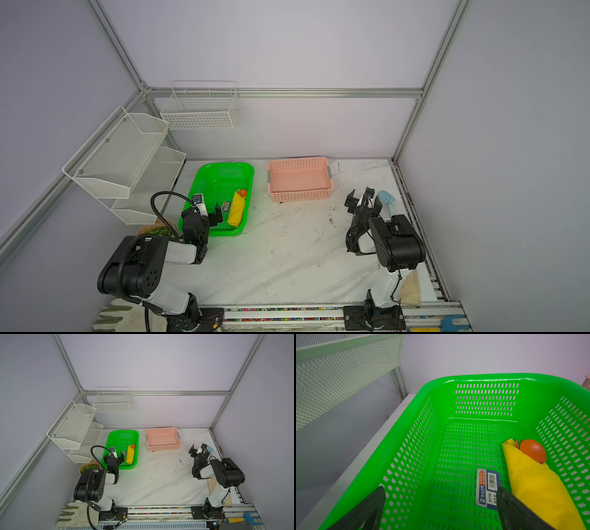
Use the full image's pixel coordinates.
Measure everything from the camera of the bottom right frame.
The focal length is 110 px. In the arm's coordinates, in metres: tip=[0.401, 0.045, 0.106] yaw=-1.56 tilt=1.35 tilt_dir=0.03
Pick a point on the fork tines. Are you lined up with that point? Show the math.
Fork tines: pixel (517, 443)
Going straight down, the gripper lands at: (448, 525)
Offset right in the picture ~ 0.158 m
Offset up in the picture ~ 0.123 m
Picture right, in the arm's axes = (cos(yaw), sin(yaw)) = (cos(-1.56), sin(-1.56)) = (0.011, -1.000)
Picture up, in the arm's axes = (-sin(yaw), cos(yaw)) = (1.000, 0.011)
Move = offset right * picture right + offset up * picture up = 0.158 * (0.011, -1.000) + 0.123 * (1.000, 0.011) = (0.125, -0.157) m
Goal = tip + move = (0.401, 0.045) + (0.125, -0.157) = (0.526, -0.112) m
Length of the move = sqrt(0.125**2 + (-0.157)**2) = 0.201 m
Lined up (within 0.02 m)? 0.201 >= 0.02, so no
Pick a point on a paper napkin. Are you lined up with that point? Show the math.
Paper napkin: pixel (534, 483)
Going straight down, the gripper lands at: (448, 525)
Offset right in the picture ~ 0.131 m
Offset up in the picture ~ 0.038 m
Picture right, in the arm's axes = (cos(yaw), sin(yaw)) = (cos(-1.56), sin(-1.56)) = (0.011, -1.000)
Picture up, in the arm's axes = (-sin(yaw), cos(yaw)) = (1.000, 0.011)
Move = offset right * picture right + offset up * picture up = 0.131 * (0.011, -1.000) + 0.038 * (1.000, 0.011) = (0.039, -0.131) m
Goal = tip + move = (0.401, 0.045) + (0.039, -0.131) = (0.440, -0.086) m
Length of the move = sqrt(0.039**2 + (-0.131)**2) = 0.137 m
Lined up (within 0.02 m)? 0.137 >= 0.02, so no
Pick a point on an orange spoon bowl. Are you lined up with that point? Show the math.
Orange spoon bowl: pixel (533, 450)
Going straight down, the gripper lands at: (448, 525)
Offset right in the picture ~ 0.167 m
Offset up in the picture ~ 0.094 m
Picture right, in the arm's axes = (cos(yaw), sin(yaw)) = (cos(-1.56), sin(-1.56)) = (0.011, -1.000)
Picture up, in the arm's axes = (-sin(yaw), cos(yaw)) = (1.000, 0.011)
Move = offset right * picture right + offset up * picture up = 0.167 * (0.011, -1.000) + 0.094 * (1.000, 0.011) = (0.096, -0.166) m
Goal = tip + move = (0.401, 0.045) + (0.096, -0.166) = (0.497, -0.121) m
Length of the move = sqrt(0.096**2 + (-0.166)**2) = 0.192 m
Lined up (within 0.02 m)? 0.192 >= 0.02, so no
